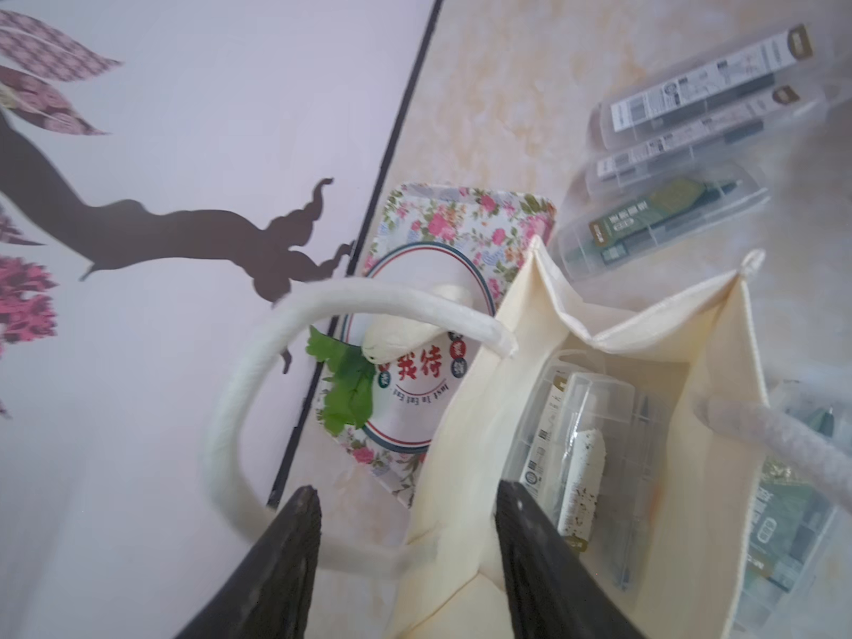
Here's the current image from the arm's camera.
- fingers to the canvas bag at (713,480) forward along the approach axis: 3.6 centimetres
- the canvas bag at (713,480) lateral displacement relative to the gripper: right 12.5 centimetres
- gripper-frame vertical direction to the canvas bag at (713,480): down
